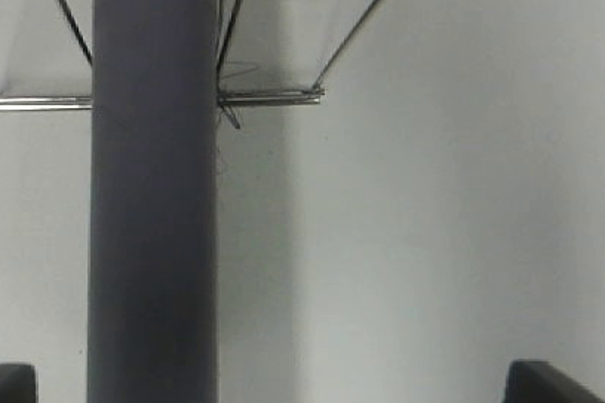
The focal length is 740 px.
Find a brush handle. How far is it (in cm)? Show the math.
Position in the image: (151, 279)
Opposite edges: (89, 247), (215, 247)
Size in pixels = 215 - 89 = 126 px
Actual size: about 2.7 cm
Depth = focal length * actual size / size in pixels = 740 * 2.7 / 126 = 15.9 cm
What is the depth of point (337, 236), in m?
0.27
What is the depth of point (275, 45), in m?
0.27
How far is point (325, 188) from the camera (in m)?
0.27
